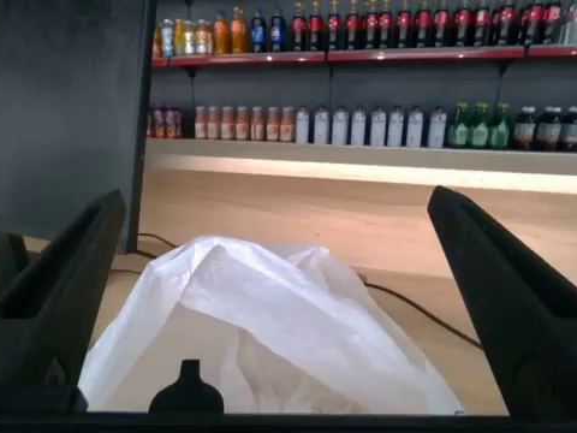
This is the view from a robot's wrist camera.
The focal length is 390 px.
### Who is nearer to the camera, point (x=174, y=58) or point (x=468, y=256)?
A. point (x=468, y=256) B. point (x=174, y=58)
A. point (x=468, y=256)

### Estimate the camera's range to point (x=553, y=90).
A. 1.7 m B. 0.9 m
A. 1.7 m

### What's the z-distance of point (x=21, y=167) from the camera?
A. 0.3 m B. 1.2 m C. 2.4 m D. 0.6 m
A. 0.3 m

### Judging from the image, how far is point (x=428, y=73) from point (x=358, y=55)?
A. 0.4 m B. 0.7 m
A. 0.4 m

### Could you estimate how far point (x=428, y=73) is from the camera?
A. 7.9 m B. 4.8 m C. 1.8 m D. 2.9 m
C. 1.8 m

